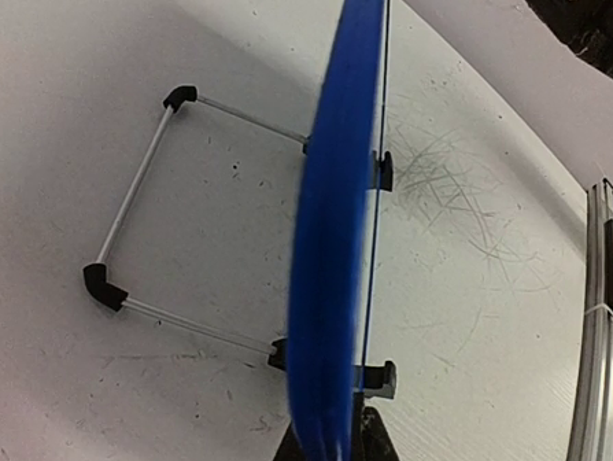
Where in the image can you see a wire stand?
(133, 192)

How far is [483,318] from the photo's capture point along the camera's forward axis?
35.1 centimetres

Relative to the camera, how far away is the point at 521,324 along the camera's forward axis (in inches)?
14.73

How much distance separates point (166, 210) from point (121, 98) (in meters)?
0.09

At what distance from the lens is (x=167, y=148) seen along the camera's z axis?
27.7cm

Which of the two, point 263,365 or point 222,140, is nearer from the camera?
point 263,365

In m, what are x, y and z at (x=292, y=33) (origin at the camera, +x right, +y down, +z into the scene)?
(-0.015, -0.188, 0.420)

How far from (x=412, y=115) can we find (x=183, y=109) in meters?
0.25

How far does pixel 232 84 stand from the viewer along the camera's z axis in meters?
0.34

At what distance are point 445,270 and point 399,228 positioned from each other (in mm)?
51

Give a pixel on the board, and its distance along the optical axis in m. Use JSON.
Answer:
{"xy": [344, 181], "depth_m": 0.053}

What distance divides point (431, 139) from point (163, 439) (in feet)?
1.22

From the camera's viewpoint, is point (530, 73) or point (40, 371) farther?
point (530, 73)

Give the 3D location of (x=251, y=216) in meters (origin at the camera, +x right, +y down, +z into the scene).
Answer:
(-0.034, -0.009, 0.286)

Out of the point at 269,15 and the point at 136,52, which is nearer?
the point at 136,52

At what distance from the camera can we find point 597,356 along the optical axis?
15.77 inches

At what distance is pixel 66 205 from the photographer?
0.22m

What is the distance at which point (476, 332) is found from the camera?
1.109 ft

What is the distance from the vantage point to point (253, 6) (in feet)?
1.35
